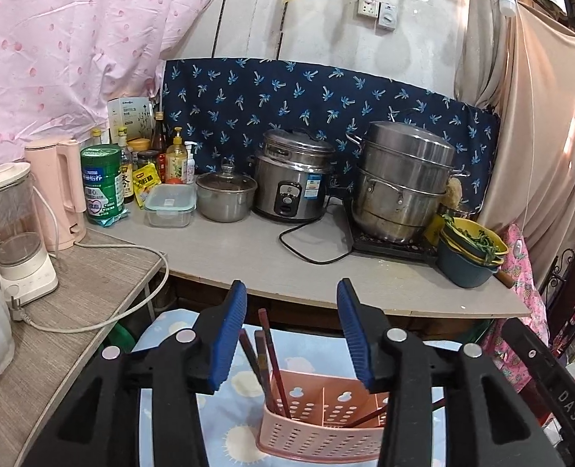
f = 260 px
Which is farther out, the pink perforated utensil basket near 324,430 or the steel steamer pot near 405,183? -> the steel steamer pot
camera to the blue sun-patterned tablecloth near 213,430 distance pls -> 11.1 inches
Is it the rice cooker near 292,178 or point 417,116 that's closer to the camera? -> the rice cooker near 292,178
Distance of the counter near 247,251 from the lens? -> 25.7 inches
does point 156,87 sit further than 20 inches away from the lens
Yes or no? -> yes
